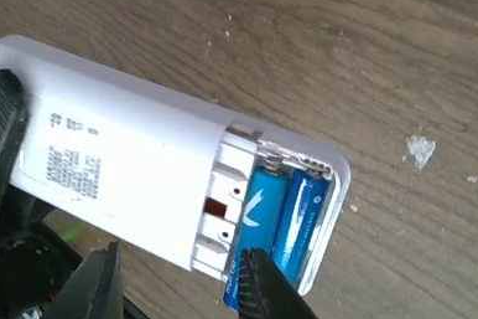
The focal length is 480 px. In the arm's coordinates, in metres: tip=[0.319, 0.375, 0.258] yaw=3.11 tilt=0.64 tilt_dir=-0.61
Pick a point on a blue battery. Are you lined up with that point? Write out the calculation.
Blue battery: pixel (270, 183)
Going straight down, the gripper lands at: (290, 210)
Gap right in the image: about -0.006 m
Gap up in the image: about 0.008 m
Image right, in the arm's axes = (cos(yaw), sin(yaw)) = (cos(3.11), sin(3.11)) = (-1.000, 0.032)
Image up, in the arm's axes = (-sin(yaw), cos(yaw)) = (-0.032, -1.000)
Move = gap right * image right + gap up * image up = -0.006 * (-1.000, 0.032) + 0.008 * (-0.032, -1.000) = (0.006, -0.008) m
Target = tip + move = (0.319, 0.375) + (0.006, -0.008) = (0.325, 0.367) m
Length of the move = sqrt(0.006^2 + (-0.008)^2) = 0.010 m
Lined up (within 0.02 m)? 0.010 < 0.02, so yes
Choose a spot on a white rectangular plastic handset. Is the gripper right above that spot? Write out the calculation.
White rectangular plastic handset: pixel (151, 164)
Going straight down, the gripper lands at: (290, 210)
Gap right in the image: about -0.039 m
Gap up in the image: about 0.011 m
Image right, in the arm's axes = (cos(yaw), sin(yaw)) = (cos(3.11), sin(3.11)) = (-1.000, 0.032)
Image up, in the arm's axes = (-sin(yaw), cos(yaw)) = (-0.032, -1.000)
Move = gap right * image right + gap up * image up = -0.039 * (-1.000, 0.032) + 0.011 * (-0.032, -1.000) = (0.039, -0.012) m
Target = tip + move = (0.319, 0.375) + (0.039, -0.012) = (0.358, 0.363) m
Length of the move = sqrt(0.039^2 + (-0.012)^2) = 0.041 m
Lined up (within 0.02 m)? 0.041 >= 0.02, so no
